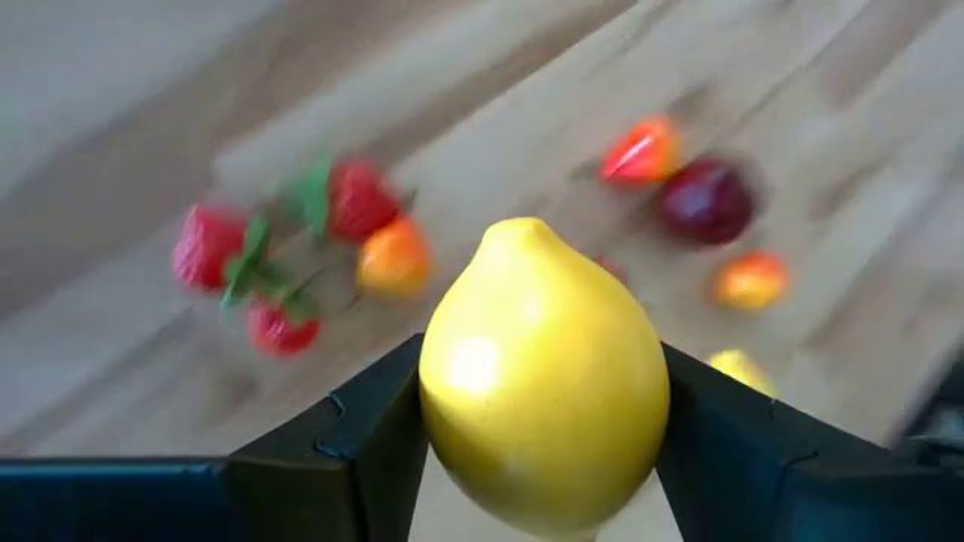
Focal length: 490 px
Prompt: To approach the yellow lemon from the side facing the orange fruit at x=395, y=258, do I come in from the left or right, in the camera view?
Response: left

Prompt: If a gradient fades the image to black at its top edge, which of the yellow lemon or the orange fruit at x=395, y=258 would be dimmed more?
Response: the orange fruit

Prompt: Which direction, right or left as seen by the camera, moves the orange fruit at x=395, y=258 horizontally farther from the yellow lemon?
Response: left

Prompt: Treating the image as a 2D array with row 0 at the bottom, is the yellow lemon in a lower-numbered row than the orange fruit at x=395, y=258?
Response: yes

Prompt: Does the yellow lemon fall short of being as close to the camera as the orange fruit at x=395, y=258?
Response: no

